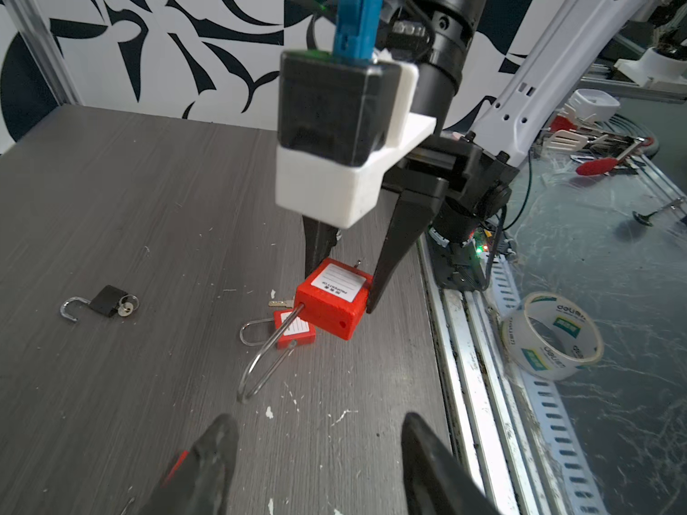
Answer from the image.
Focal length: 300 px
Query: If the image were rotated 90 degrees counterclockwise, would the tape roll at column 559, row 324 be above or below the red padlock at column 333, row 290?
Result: above
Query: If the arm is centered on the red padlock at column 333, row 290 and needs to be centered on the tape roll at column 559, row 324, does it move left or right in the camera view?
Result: right
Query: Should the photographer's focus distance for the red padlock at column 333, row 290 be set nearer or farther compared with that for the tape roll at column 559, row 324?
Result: nearer
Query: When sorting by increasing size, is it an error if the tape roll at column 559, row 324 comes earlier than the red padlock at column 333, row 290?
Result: yes
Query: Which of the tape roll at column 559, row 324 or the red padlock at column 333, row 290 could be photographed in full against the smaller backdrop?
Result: the red padlock
